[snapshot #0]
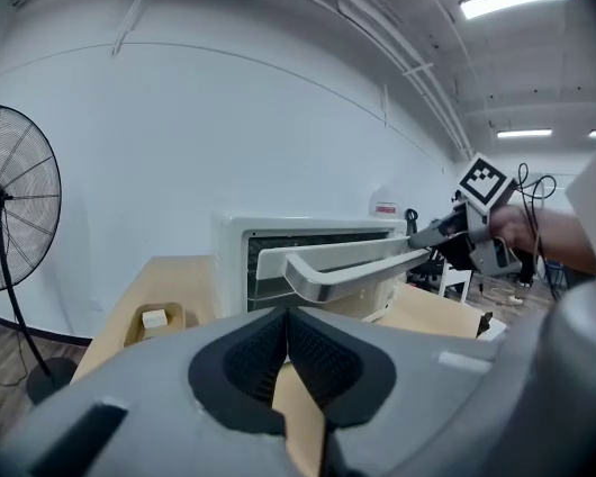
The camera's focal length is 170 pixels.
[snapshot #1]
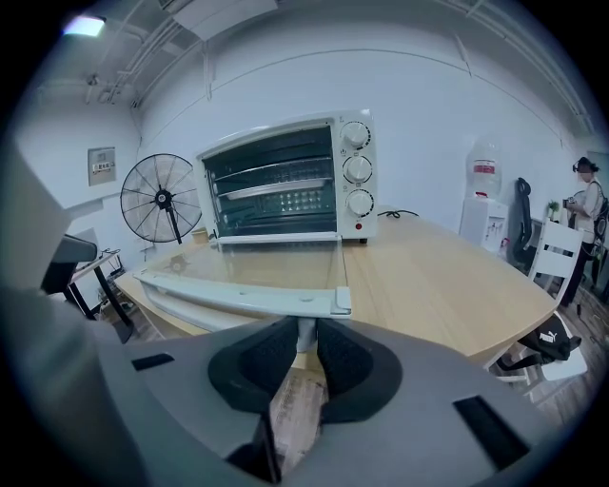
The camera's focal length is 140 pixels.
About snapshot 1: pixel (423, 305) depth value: 13.0cm
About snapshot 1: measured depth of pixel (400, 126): 78.8cm
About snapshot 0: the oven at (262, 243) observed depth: 20.9cm
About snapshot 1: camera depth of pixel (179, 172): 93.8cm
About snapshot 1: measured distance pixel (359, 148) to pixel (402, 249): 21.5cm
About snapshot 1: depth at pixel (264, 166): 29.6cm
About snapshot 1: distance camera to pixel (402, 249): 26.5cm
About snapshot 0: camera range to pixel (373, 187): 168.2cm
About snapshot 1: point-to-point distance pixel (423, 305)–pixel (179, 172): 164.0cm
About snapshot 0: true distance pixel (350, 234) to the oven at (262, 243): 16.0cm
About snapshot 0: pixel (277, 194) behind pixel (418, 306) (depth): 65.6cm
